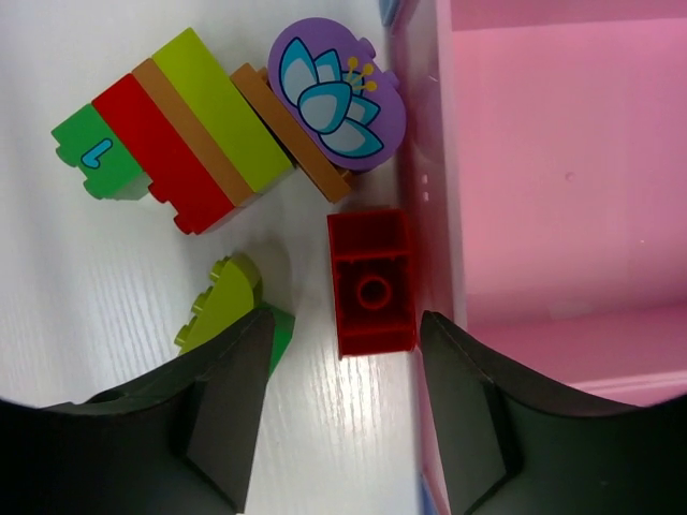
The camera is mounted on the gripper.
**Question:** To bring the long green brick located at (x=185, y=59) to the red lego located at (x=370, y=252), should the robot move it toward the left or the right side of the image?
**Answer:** right

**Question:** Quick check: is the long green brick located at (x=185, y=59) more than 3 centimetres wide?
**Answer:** No

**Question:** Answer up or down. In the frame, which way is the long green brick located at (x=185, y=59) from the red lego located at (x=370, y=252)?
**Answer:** up

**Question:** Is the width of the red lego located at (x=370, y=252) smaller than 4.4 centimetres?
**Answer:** Yes

